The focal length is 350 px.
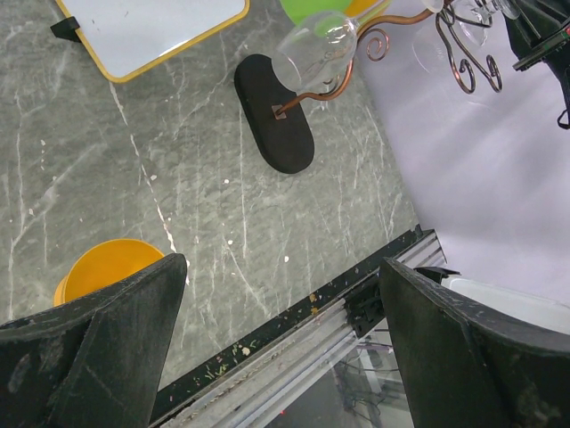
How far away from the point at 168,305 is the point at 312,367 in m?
0.485

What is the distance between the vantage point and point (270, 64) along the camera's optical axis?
624 millimetres

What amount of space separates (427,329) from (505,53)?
76.9cm

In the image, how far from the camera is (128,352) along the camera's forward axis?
0.098 metres

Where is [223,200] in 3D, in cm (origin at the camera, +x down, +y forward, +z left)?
(-2.4, 52.7, 9.1)

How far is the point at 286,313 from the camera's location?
57.2 centimetres

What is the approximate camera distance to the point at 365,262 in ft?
2.303

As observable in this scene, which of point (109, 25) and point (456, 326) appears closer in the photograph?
point (456, 326)

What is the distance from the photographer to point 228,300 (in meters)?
0.499

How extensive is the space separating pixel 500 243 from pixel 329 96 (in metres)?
0.548

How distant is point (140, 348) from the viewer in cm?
10.6

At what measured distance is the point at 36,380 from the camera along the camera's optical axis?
62 millimetres

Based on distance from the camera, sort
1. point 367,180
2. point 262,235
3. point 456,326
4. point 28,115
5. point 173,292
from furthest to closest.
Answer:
point 367,180
point 262,235
point 28,115
point 173,292
point 456,326

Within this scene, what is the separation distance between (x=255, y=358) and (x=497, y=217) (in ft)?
1.998

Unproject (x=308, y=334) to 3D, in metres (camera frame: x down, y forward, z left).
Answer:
(0.195, 0.573, -0.040)

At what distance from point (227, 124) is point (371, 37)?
0.814ft

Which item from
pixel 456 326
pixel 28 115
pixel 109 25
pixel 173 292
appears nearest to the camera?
pixel 456 326

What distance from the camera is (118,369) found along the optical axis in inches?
3.61

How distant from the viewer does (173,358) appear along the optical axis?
43.6 centimetres

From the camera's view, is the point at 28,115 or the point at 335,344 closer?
the point at 28,115

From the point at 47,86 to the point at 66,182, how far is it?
11.9 centimetres

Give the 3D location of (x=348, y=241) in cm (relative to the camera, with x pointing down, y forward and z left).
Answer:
(4.8, 68.1, -12.6)

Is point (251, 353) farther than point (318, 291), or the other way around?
point (318, 291)
